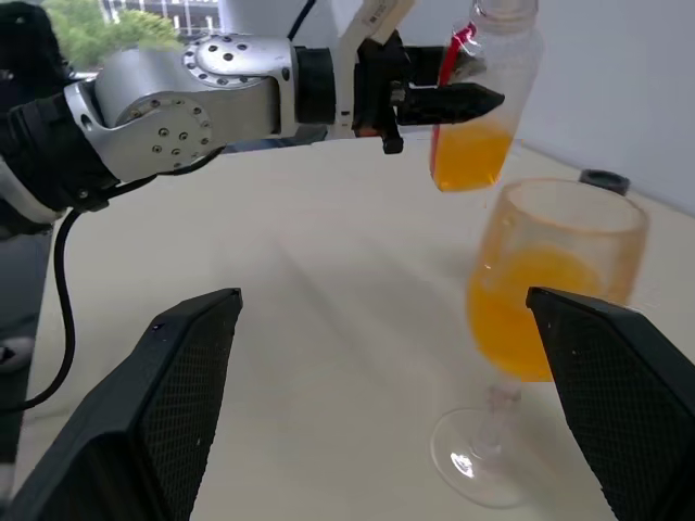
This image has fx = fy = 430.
Is the spot at pixel <147, 140> or the spot at pixel <397, 360> the nearer one?
=> the spot at pixel <147, 140>
In this picture, how far from the camera is the spot at pixel <144, 506>?
=> 6.1 centimetres
Compute the depth of the spot at pixel <285, 79> in camera coordinates.
=> 24.4 centimetres
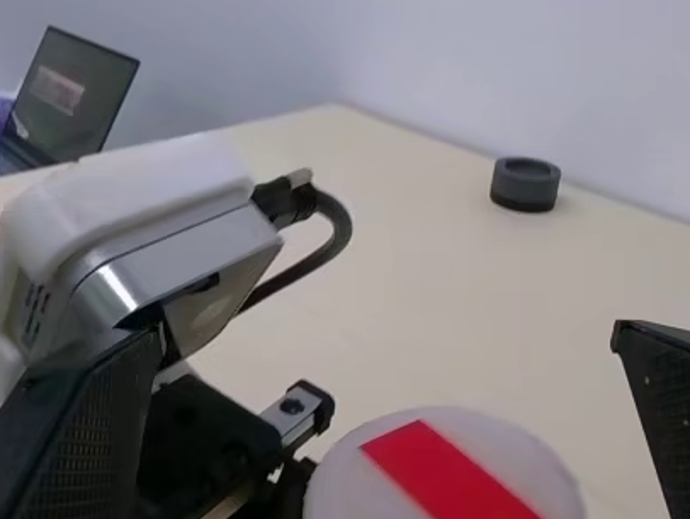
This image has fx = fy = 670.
Is the spot at pixel <80, 450> or the spot at pixel <128, 305> the nearer one?
=> the spot at pixel <80, 450>
In this picture, how far from the camera is the spot at pixel <72, 215>?
=> 10.9 centimetres
Compute the depth of the spot at pixel <554, 223> in camera coordinates.
=> 62.3 centimetres
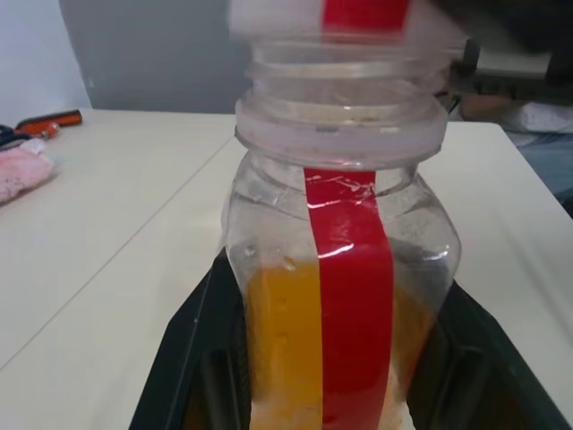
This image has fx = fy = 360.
Is the spot at pixel <119, 282> or the spot at pixel <250, 322> the nearer one?
=> the spot at pixel <250, 322>
In this picture, how far from the camera is the spot at pixel <73, 316>?
=> 24.4 centimetres
Compute the depth of the spot at pixel <531, 280> in camera coordinates.
=> 26.5 centimetres
